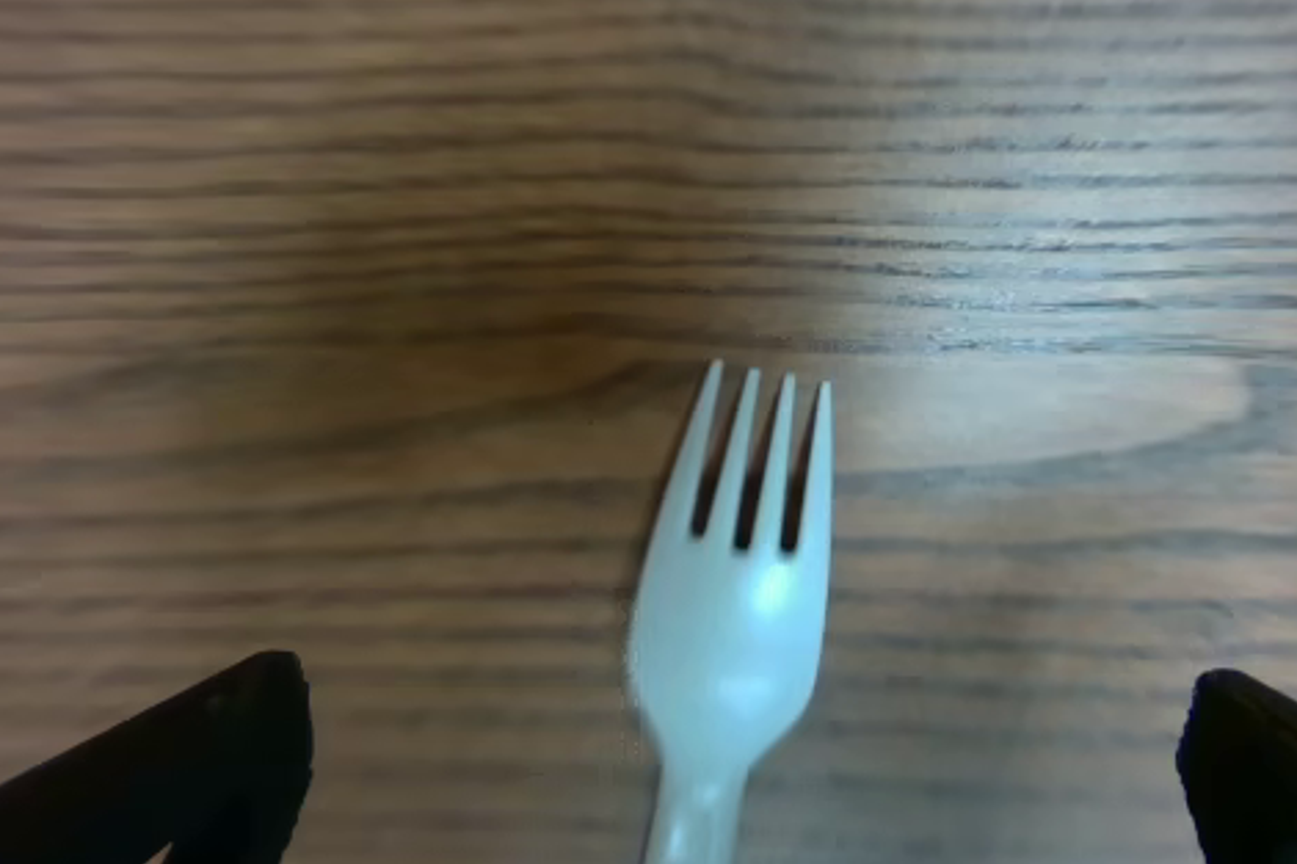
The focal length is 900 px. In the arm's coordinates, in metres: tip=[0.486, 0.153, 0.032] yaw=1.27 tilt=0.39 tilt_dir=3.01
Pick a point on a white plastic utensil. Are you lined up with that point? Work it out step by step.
White plastic utensil: pixel (732, 603)
Where the gripper would land: (757, 616)
Offset right in the picture ≈ -0.003 m
Offset up in the picture ≈ 0.001 m
Picture right, in the arm's axes = (cos(yaw), sin(yaw)) = (cos(1.27), sin(1.27)) = (0.296, 0.955)
Picture up, in the arm's axes = (-sin(yaw), cos(yaw)) = (-0.955, 0.296)
Move = offset right × picture right + offset up × picture up = -0.003 × (0.296, 0.955) + 0.001 × (-0.955, 0.296) = (-0.002, -0.003) m
Target = tip + move = (0.486, 0.153) + (-0.002, -0.003) = (0.484, 0.150) m
Length of the move = √((-0.002)² + (-0.003)²) = 0.004 m
Lined up (within 0.02 m)? 0.004 < 0.02, so yes
